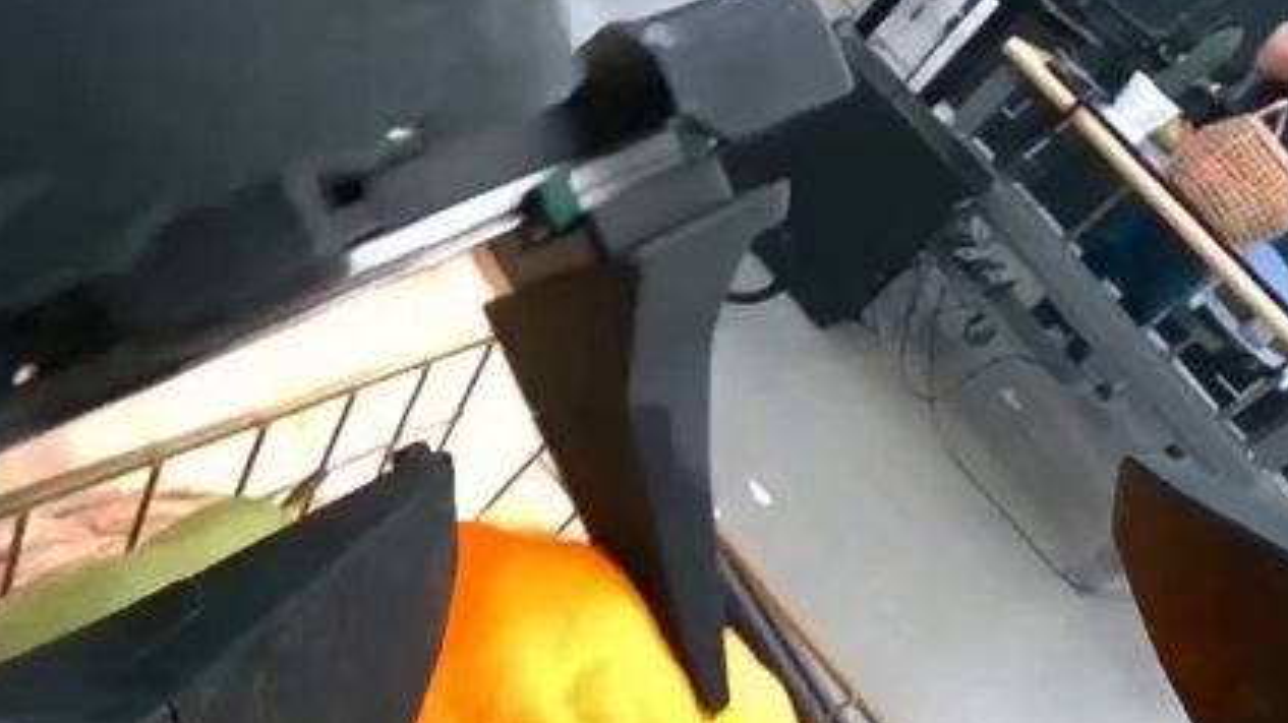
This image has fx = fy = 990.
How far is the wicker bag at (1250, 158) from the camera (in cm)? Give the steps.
True size ≈ 29.8 cm
Edge pixels: (1233, 118), (1282, 233)
Size in the image = sqrt((1282 - 1233)^2 + (233 - 118)^2) = 125 px
Depth = focal length * true size / size in the image = 990 * 29.8 / 125 = 236.0 cm
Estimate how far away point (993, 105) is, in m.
2.711
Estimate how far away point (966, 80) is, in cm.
286.3
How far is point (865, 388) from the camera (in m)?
2.585
